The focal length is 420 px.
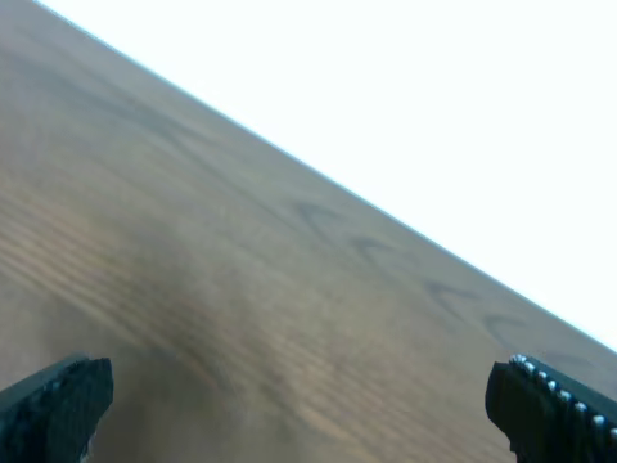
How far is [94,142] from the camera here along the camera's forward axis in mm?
428

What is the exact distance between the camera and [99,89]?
19.24 inches

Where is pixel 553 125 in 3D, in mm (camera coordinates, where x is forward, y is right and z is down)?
(496, 290, -126)

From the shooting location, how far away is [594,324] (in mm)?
649

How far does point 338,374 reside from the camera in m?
0.385

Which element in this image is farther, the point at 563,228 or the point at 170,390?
the point at 563,228

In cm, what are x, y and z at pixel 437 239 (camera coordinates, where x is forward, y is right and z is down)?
(62.4, 19.2, 1.2)

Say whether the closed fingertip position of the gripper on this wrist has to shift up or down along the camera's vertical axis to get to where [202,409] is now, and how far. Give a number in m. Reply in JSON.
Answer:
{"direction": "down", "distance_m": 0.097}

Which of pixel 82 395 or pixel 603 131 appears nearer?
pixel 82 395

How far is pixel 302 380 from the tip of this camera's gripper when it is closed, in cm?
28.4

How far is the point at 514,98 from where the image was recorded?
1.602 feet

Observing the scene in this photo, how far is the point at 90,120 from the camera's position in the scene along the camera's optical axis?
17.62 inches

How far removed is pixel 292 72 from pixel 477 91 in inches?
8.88

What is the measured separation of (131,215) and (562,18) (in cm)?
48.0

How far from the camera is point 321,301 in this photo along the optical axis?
1.428ft

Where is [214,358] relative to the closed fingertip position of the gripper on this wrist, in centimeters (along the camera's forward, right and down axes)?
(24.0, -7.4, 6.8)

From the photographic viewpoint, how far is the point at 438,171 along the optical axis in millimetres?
561

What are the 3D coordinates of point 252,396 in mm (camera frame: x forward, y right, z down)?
(330, -44, 131)

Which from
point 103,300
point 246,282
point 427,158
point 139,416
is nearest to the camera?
point 139,416

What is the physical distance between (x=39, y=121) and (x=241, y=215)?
222 millimetres

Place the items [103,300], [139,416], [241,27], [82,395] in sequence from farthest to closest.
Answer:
[241,27]
[103,300]
[139,416]
[82,395]

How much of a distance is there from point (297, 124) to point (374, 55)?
133 mm

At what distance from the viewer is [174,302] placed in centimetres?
35.1

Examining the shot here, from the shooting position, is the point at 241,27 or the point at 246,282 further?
the point at 241,27

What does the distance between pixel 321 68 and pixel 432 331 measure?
34.5cm

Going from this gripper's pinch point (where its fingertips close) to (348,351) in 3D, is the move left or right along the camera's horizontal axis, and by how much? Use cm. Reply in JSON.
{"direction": "right", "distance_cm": 4.2}

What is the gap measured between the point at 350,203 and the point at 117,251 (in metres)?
0.323
